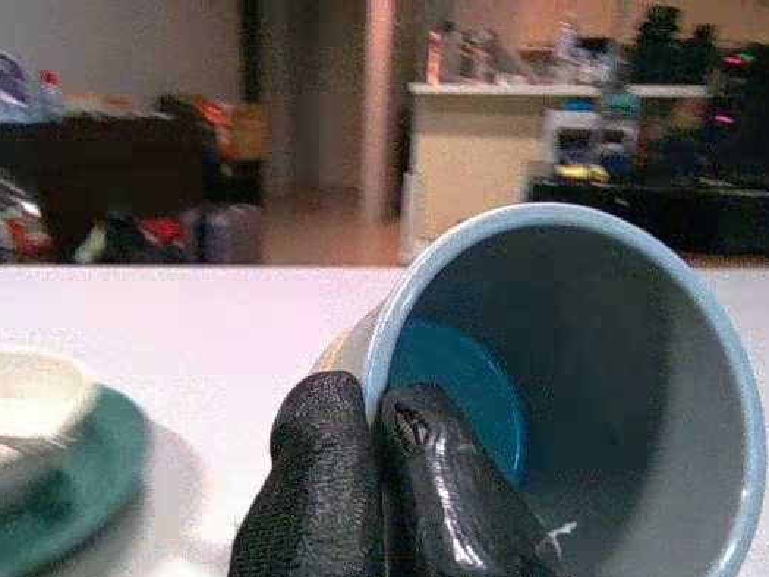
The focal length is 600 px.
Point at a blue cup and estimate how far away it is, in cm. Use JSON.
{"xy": [582, 440], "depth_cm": 14.4}
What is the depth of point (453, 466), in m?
0.068
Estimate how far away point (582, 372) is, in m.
0.143
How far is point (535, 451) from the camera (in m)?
0.157
